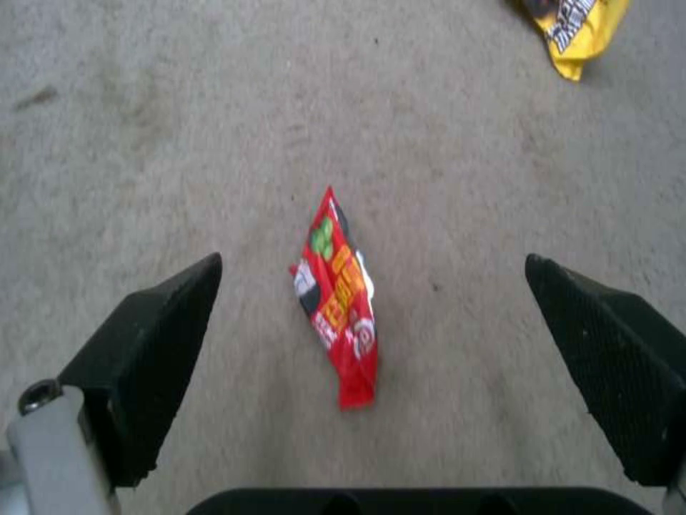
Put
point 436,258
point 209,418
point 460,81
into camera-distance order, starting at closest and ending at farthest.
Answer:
1. point 209,418
2. point 436,258
3. point 460,81

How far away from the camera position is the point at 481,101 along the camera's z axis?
8.59 inches

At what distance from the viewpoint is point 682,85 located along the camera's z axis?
0.819 feet

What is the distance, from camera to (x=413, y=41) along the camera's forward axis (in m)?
0.229

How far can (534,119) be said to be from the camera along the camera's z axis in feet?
0.717

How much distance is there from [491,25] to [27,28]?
0.289 meters

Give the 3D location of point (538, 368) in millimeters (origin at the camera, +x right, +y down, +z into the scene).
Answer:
(93, 40, 163)

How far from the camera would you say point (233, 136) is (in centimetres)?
18.6

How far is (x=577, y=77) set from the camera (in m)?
0.236

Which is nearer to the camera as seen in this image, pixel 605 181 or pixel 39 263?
pixel 39 263

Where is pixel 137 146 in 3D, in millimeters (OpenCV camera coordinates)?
(-105, -42, 176)

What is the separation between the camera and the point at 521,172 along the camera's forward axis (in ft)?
0.665

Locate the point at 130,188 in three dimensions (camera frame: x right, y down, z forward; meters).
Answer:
(-0.103, -0.025, 0.168)

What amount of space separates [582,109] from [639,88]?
5.7 centimetres

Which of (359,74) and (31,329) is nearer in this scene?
(31,329)

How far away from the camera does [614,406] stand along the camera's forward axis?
0.275 feet

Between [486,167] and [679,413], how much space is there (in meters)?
0.147

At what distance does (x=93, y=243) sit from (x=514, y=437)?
199 mm

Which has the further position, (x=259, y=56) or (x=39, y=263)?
(x=259, y=56)

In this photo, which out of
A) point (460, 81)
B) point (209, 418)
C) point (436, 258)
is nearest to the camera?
point (209, 418)

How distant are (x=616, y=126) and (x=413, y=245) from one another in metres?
0.166

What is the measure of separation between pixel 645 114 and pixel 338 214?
8.98 inches

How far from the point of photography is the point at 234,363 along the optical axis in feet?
0.481
